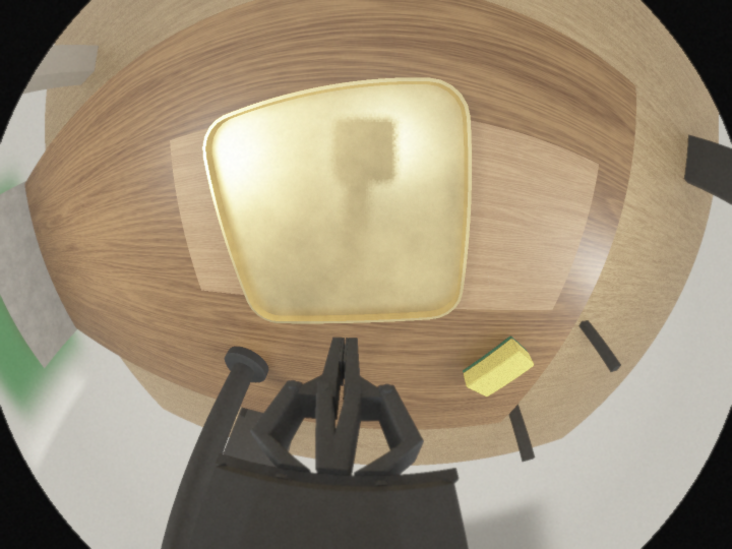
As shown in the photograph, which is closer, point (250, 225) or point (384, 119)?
point (384, 119)

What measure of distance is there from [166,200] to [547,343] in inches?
26.50

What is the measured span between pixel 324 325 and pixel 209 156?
27.7 cm

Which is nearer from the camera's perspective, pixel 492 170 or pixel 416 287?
pixel 492 170

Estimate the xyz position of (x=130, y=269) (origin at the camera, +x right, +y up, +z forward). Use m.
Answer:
(-0.479, 0.009, 0.325)

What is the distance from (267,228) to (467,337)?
0.320 m

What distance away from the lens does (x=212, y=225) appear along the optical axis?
272mm

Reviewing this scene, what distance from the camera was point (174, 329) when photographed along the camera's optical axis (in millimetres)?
395

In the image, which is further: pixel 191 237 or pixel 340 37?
pixel 191 237

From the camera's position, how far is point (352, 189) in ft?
0.791

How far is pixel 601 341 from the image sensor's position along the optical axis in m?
1.240

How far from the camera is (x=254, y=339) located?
37.4cm

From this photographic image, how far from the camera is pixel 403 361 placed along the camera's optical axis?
1.228 feet

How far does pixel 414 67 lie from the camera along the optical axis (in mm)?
173

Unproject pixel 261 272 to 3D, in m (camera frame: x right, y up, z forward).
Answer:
(-0.138, 0.002, 0.300)

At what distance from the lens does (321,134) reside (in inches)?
8.37

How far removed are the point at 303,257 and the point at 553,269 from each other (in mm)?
344
